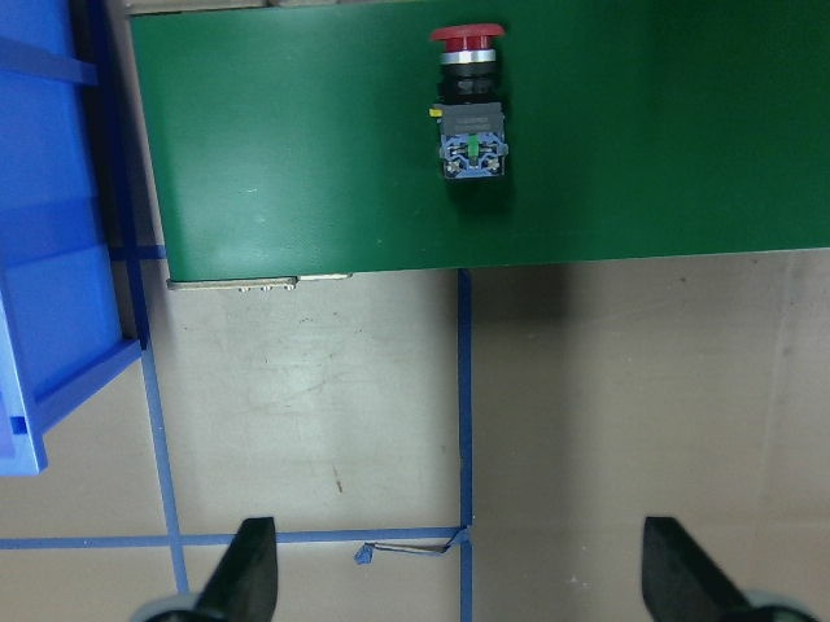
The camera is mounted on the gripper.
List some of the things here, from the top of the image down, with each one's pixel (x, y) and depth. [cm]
1. red emergency stop button: [461, 38], 33.3 cm
2. green board: [284, 141], 36.0 cm
3. blue plastic bin: [61, 341], 37.3 cm

